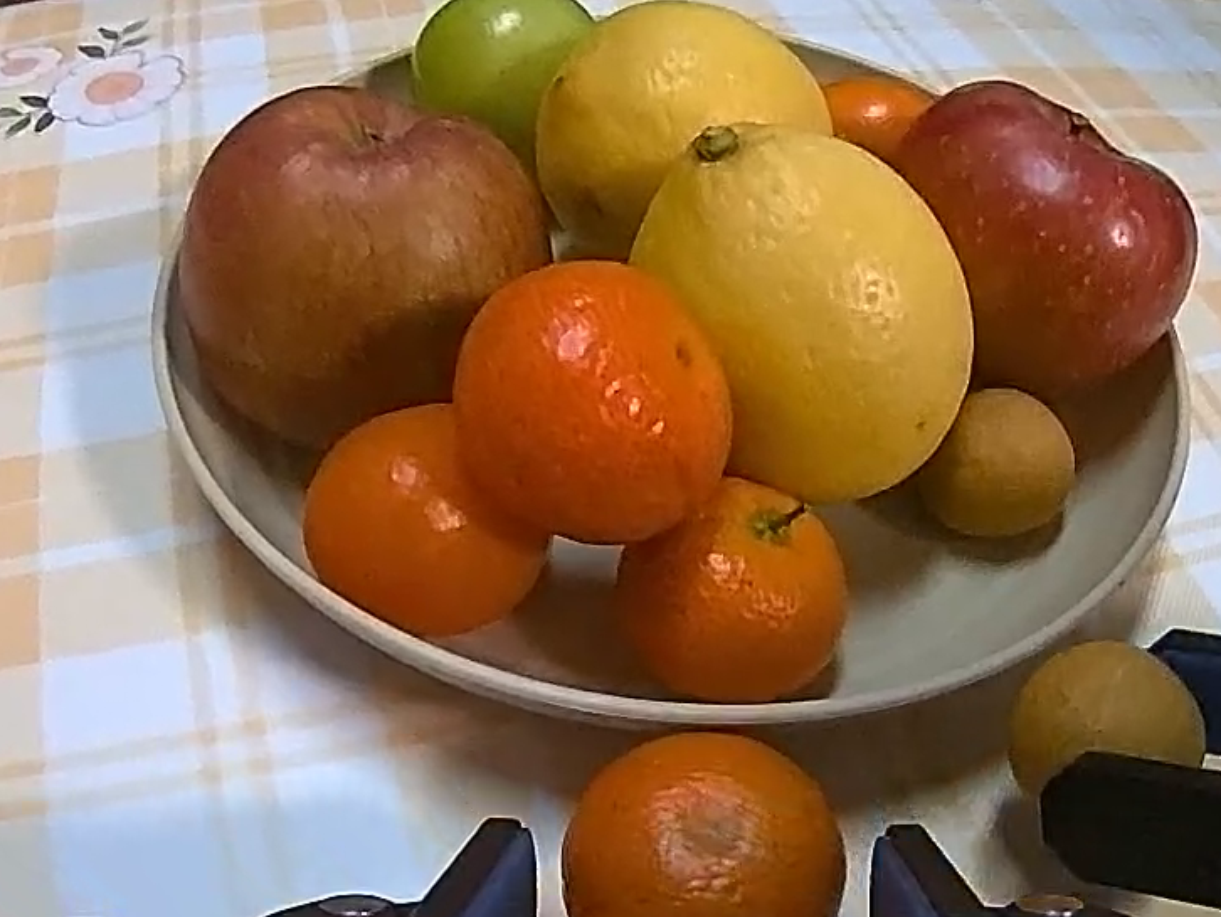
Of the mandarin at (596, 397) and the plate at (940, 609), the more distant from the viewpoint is the plate.
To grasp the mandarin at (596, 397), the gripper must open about 3.8 cm.
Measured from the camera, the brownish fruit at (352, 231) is 18.3 cm away.
